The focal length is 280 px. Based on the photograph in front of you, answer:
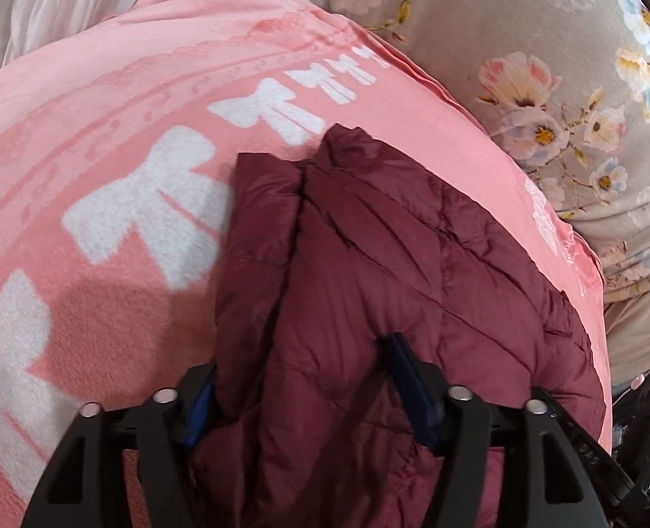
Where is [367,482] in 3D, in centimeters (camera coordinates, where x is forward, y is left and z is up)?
(8.4, -1.8, -8.4)

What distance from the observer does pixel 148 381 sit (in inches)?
3.63

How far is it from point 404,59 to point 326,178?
61.0cm

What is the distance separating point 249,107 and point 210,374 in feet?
0.735

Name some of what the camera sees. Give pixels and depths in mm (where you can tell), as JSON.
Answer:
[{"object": "maroon quilted puffer jacket", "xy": [403, 252], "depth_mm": 139}, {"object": "grey floral bedspread", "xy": [563, 82]}, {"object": "pink blanket", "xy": [83, 160], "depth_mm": 118}]

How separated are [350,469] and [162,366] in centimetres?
8.7

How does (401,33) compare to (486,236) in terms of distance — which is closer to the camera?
(486,236)

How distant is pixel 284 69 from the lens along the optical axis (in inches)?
11.67

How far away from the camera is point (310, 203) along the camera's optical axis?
139 mm

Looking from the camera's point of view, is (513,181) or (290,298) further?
(513,181)

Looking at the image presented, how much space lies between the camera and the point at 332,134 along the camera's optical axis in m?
0.192

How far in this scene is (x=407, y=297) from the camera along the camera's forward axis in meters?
0.126

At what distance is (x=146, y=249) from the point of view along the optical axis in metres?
0.119

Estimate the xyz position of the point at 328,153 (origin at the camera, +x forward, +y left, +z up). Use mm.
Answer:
(184, -3, 77)

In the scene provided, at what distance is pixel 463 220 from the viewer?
18.1cm

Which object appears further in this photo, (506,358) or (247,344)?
(506,358)

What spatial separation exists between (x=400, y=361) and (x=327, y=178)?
104mm

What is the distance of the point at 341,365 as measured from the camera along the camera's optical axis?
0.102m
